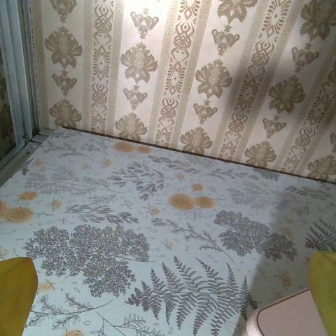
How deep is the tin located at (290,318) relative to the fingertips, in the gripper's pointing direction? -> About 8.2 centimetres.
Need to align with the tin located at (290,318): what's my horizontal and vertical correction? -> Move 10.4 centimetres right and 14.4 centimetres down to align with the tin located at (290,318).
